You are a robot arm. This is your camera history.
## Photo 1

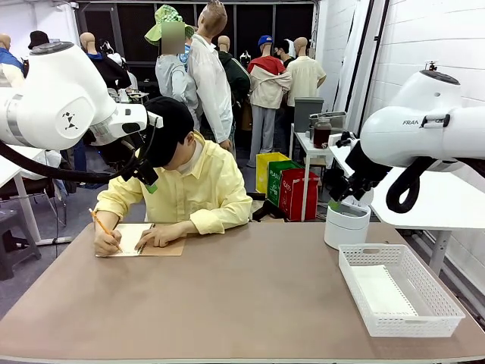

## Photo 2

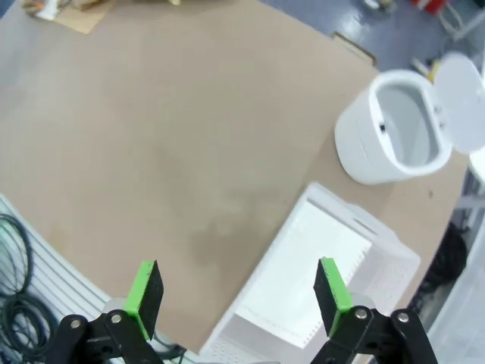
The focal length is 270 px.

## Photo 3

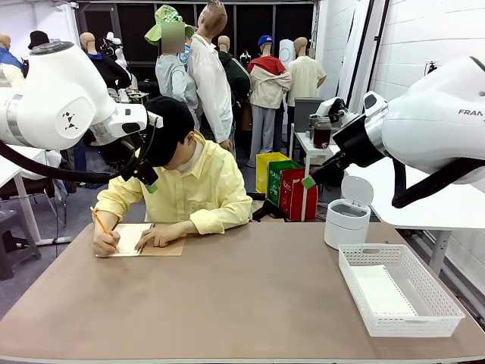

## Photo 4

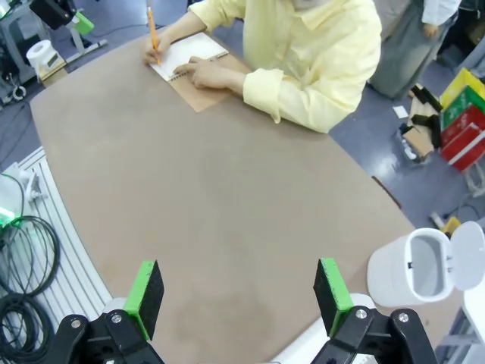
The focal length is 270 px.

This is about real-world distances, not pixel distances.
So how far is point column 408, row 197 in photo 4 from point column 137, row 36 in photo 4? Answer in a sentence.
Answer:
That's roughly 2564 mm.
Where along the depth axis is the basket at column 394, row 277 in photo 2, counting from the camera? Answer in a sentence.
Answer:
The camera is 375 mm from the basket at column 394, row 277 in photo 2.
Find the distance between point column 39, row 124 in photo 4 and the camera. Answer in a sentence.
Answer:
I'd say 585 mm.
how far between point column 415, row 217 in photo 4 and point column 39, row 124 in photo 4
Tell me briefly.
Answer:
About 2038 mm, straight-line.
